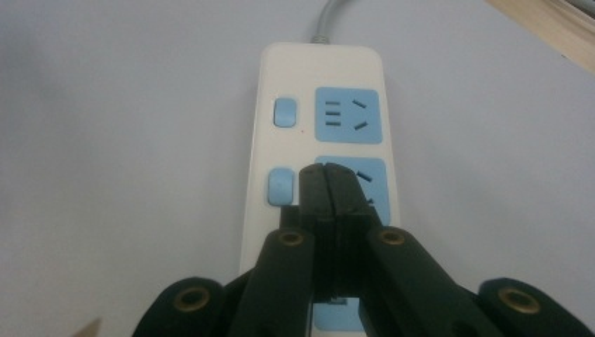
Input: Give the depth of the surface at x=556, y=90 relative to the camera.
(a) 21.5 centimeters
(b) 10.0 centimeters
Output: (a)
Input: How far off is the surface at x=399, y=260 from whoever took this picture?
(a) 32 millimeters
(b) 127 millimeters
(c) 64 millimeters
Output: (c)
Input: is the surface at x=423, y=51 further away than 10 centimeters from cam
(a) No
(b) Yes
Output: (b)
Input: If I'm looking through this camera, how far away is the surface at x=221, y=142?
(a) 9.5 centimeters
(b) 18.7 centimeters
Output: (b)
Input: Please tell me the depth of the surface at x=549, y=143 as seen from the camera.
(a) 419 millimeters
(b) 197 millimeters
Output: (b)
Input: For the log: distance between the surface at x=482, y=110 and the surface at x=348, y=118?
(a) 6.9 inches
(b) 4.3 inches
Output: (b)
